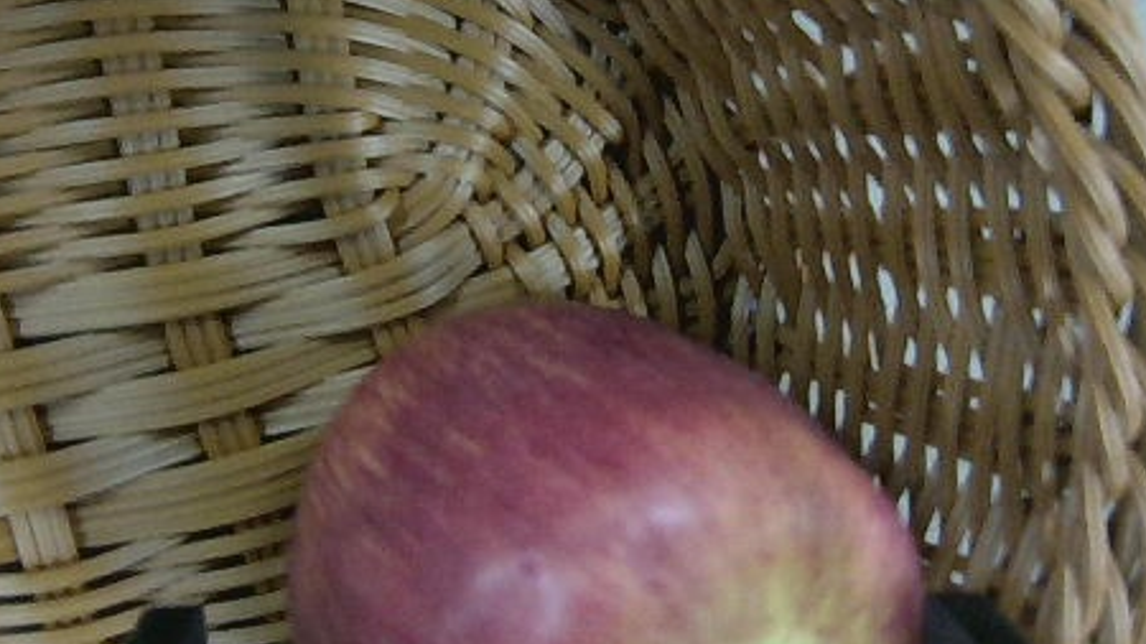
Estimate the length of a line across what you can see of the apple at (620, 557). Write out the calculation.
Actual span ≈ 8.5 cm
Endpoints: (291, 557), (918, 557)
Span in the image = 918 − 291 = 627 px
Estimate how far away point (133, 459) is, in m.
0.188
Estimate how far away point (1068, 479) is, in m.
0.158
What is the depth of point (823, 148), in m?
0.180
